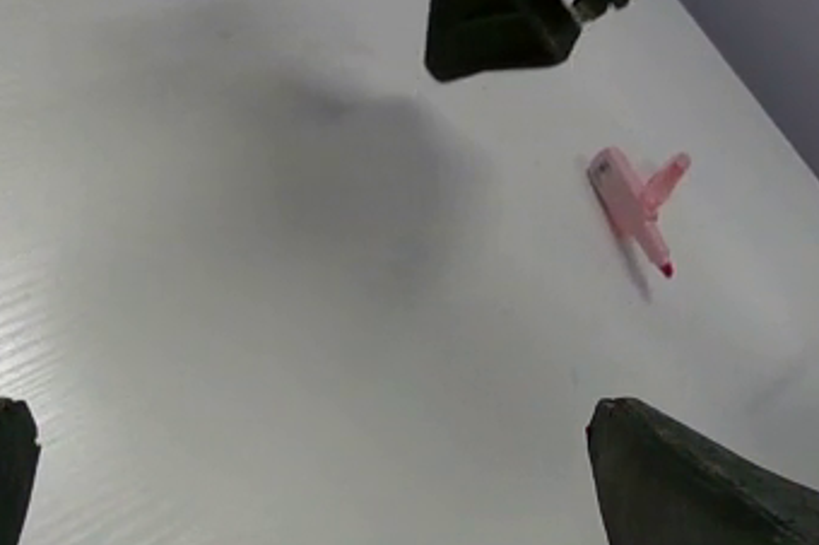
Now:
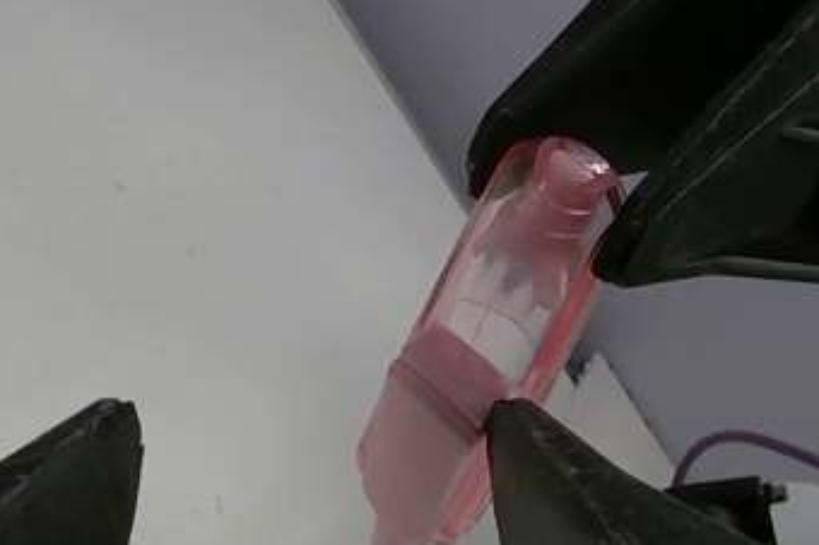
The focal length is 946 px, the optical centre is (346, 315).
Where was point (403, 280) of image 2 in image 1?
[742, 214]
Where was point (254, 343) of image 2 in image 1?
[598, 247]
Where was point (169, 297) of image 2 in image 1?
[520, 199]
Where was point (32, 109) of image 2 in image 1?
[397, 40]
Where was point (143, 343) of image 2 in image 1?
[499, 232]
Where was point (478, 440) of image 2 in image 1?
moved
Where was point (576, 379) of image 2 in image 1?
out of view
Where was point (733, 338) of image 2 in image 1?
out of view
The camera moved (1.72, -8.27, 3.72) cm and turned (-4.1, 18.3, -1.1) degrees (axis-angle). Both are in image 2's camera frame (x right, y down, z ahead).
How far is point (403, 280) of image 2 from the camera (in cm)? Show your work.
In image 1: (742, 214)
Lens distortion: small
Corrected for the turn = (742, 214) rotated by (4.1, -18.3, 1.1) degrees = (423, 159)
Parallax in y = 159 - 280 = -121 px
Pixels from centre = 159 - 315 = -156 px
Depth = (focal length * move down - pixels from centre * move ahead) / parallax = (946 * (-8.27) - (-156) * 3.72) / (-121) = (-7823.42 - (-580.32)) / (-121) = -7243.1 / (-121) = 59.9 cm
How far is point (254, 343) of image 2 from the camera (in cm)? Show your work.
In image 1: (598, 247)
Lens distortion: small
Corrected for the turn = (598, 247) rotated by (4.1, -18.3, 1.1) degrees = (293, 183)
Parallax in y = 183 - 343 = -160 px
Pixels from centre = 183 - 315 = -132 px
Depth = (focal length * move down - pixels from centre * move ahead) / parallax = (946 * (-8.27) - (-132) * 3.72) / (-160) = (-7823.42 - (-491.04)) / (-160) = -7332.38 / (-160) = 45.8 cm
